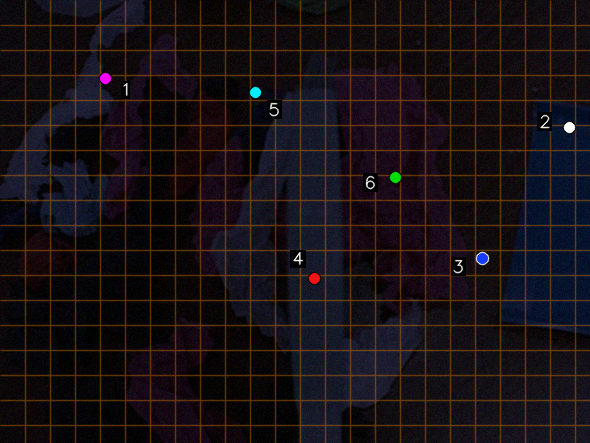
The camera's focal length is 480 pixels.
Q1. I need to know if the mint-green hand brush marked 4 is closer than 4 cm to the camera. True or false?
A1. false

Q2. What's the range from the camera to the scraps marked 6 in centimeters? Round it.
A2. 21 cm

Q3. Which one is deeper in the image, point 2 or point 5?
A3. point 5

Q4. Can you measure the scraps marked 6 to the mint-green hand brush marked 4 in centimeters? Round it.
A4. 14 cm

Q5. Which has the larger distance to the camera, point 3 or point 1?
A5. point 1

